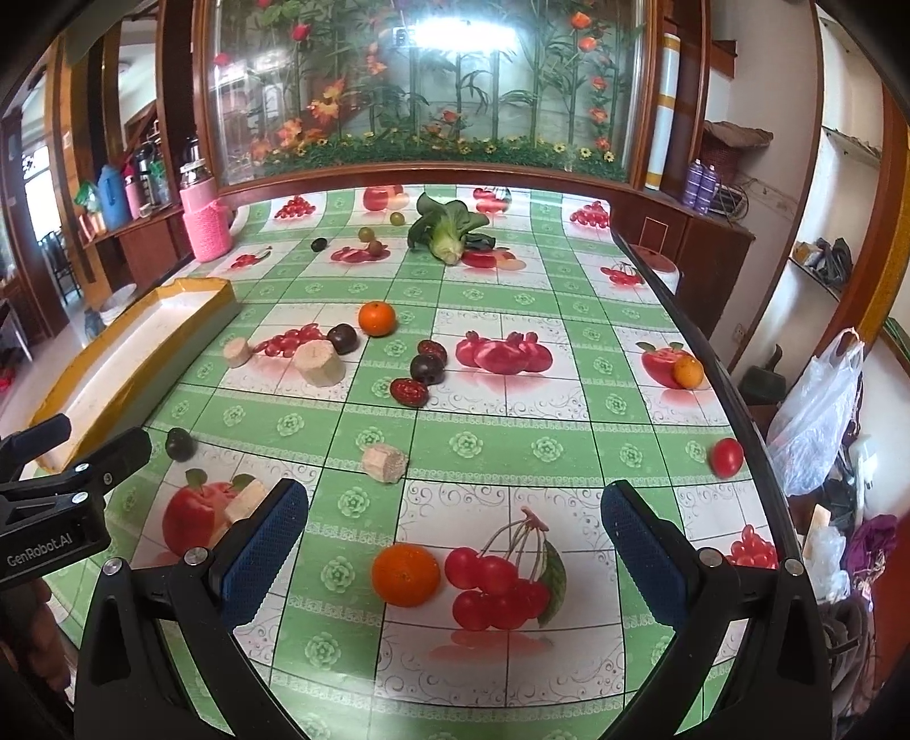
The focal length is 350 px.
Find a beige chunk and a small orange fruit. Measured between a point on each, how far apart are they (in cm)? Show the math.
Beige chunk: at (384, 463), depth: about 20.2 cm
Small orange fruit: at (687, 368), depth: about 27.5 cm
Difference in the image plane: about 26.8 cm
Depth difference = 27.5 - 20.2 = 7.3 cm
Distance = sqrt(difference in the image plane^2 + depth difference^2) = sqrt(26.8^2 + 7.3^2) = 27.8 cm
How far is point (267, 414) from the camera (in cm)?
25.3
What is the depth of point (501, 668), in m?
0.134
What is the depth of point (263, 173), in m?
1.119
